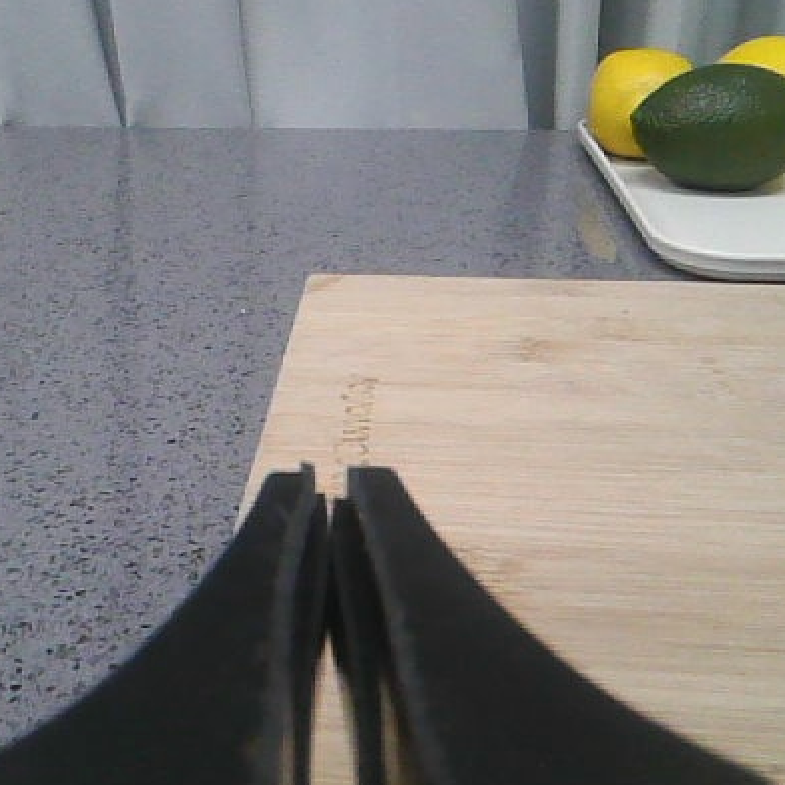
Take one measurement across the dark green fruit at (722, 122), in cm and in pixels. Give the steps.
True size ≈ 6.7 cm
Edges: (696, 69), (754, 185)
Size in pixels = sqrt((754 - 696)^2 + (185 - 69)^2) = 130 px
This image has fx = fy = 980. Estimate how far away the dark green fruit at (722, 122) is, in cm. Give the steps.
Distance from the camera = focal length * true size / size in pixels = 980 * 6.7 / 130 = 50.5 cm
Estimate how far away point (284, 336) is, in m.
0.374
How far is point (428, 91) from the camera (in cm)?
67.4
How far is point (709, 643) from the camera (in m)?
0.199
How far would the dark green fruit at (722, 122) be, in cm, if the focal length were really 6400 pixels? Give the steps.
Distance from the camera = focal length * true size / size in pixels = 6400 * 6.7 / 130 = 329.8 cm
